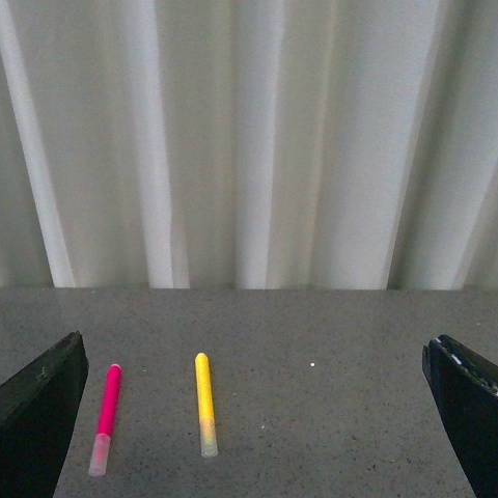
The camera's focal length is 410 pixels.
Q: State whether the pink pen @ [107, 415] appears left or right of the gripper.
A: left
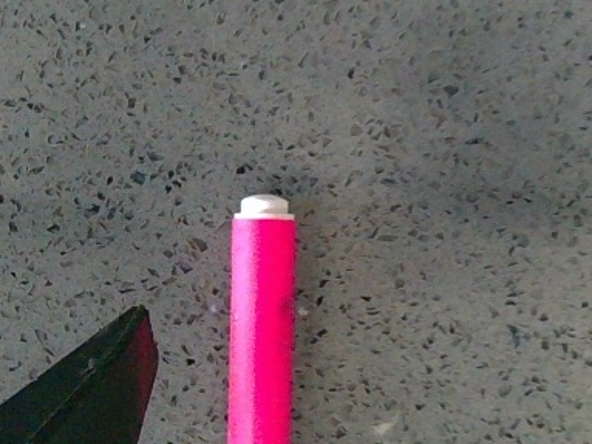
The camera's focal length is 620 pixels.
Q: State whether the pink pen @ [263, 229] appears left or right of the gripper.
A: left
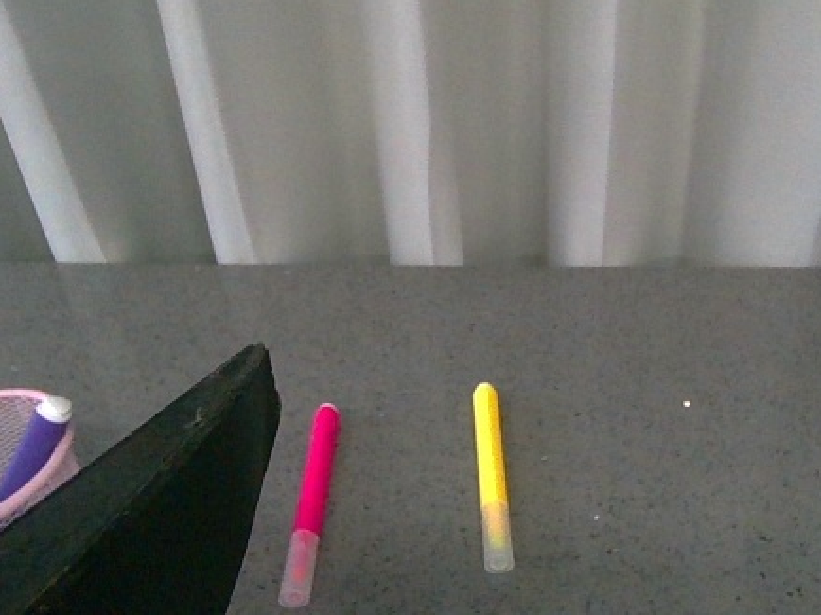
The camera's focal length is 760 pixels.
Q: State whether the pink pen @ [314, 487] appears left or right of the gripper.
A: left
